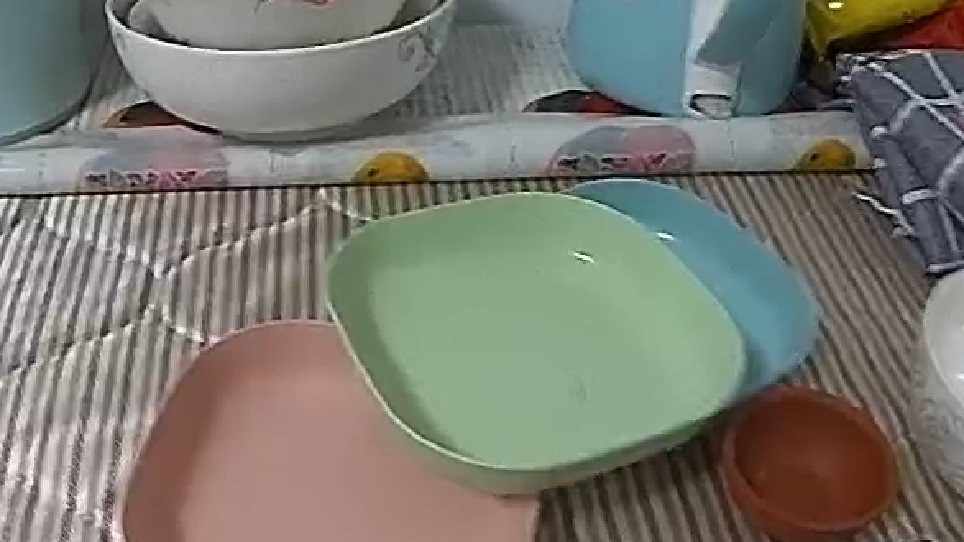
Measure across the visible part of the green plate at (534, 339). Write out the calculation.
Physical size ≈ 13.4 cm
Edge pixels: (368, 386), (693, 277)
Apparent size = √((693 − 368)² + (386 − 277)²) = 343 px
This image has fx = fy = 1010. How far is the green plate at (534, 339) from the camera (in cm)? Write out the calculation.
Distance from the camera = focal length × physical size ÷ apparent size = 1010 × 13.4 ÷ 343 = 39.5 cm
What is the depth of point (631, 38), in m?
0.559
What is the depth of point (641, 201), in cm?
48.2
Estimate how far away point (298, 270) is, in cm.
47.0
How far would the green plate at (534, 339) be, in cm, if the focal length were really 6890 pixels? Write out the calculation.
Distance from the camera = focal length × physical size ÷ apparent size = 6890 × 13.4 ÷ 343 = 269.2 cm
